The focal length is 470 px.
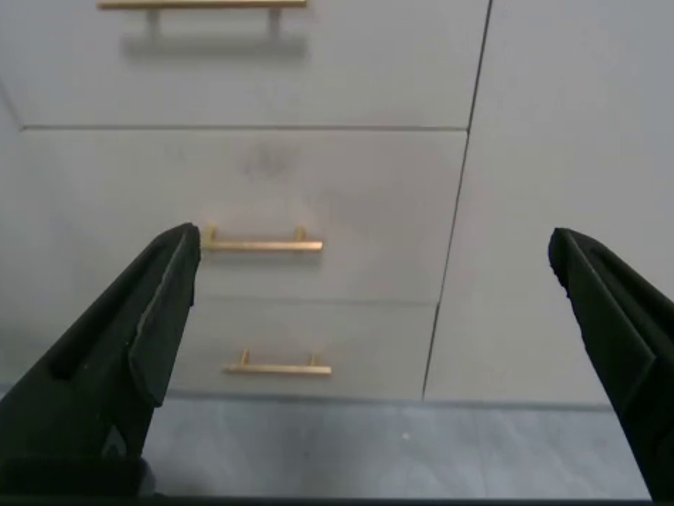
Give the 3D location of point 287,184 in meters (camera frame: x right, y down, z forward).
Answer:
(-0.049, -0.066, 0.443)

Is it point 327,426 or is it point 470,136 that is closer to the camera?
point 470,136

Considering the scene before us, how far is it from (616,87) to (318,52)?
0.782ft

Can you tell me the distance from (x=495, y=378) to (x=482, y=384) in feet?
0.076

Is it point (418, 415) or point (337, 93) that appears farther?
point (418, 415)

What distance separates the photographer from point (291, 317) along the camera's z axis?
1.954 feet

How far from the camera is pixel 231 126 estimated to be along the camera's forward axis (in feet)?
1.316

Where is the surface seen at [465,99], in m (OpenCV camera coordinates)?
(0.104, -0.126, 0.373)

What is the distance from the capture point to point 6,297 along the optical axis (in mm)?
609

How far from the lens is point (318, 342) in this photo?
0.636 meters

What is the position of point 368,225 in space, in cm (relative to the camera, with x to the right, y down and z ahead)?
(3.2, -2.8, 47.9)

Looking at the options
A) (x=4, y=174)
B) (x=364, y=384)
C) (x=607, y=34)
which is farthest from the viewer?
(x=364, y=384)

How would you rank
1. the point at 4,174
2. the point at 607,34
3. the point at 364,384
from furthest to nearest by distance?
the point at 364,384
the point at 4,174
the point at 607,34

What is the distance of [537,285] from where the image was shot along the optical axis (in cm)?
53.5

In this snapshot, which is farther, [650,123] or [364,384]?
[364,384]

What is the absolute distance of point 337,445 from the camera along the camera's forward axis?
0.739 metres

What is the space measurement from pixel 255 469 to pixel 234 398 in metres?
0.133

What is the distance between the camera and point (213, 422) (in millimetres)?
789

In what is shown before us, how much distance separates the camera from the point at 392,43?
345 millimetres

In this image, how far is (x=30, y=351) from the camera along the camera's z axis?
0.713 metres

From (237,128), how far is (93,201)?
18.3 cm

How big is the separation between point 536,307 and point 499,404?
275 mm

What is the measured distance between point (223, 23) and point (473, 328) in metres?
0.458
